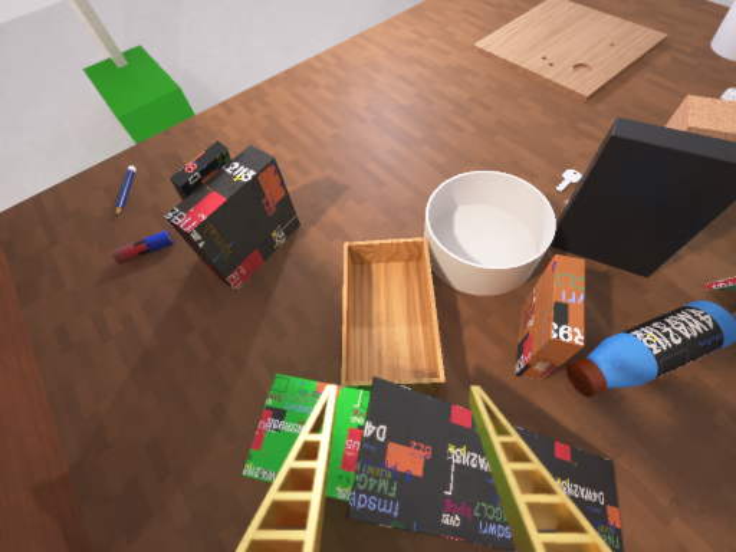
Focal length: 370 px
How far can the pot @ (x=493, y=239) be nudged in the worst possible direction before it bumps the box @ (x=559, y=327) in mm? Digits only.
19
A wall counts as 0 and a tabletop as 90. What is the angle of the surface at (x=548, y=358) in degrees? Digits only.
0
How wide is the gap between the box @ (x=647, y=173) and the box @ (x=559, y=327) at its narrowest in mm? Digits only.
81
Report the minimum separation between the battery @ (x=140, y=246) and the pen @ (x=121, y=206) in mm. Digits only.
67
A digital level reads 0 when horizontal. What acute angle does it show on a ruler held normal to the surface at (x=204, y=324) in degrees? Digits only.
90
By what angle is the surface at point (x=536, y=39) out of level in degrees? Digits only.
0
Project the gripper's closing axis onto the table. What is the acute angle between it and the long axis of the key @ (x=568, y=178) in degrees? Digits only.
43
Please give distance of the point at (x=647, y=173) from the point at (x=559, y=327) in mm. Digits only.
151
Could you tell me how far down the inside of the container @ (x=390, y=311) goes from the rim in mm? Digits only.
38
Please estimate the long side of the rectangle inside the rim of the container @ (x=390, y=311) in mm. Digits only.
141
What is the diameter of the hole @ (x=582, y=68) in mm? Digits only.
28
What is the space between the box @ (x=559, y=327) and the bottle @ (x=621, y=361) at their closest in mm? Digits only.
16
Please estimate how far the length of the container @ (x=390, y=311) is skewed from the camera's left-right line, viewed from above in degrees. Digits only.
89
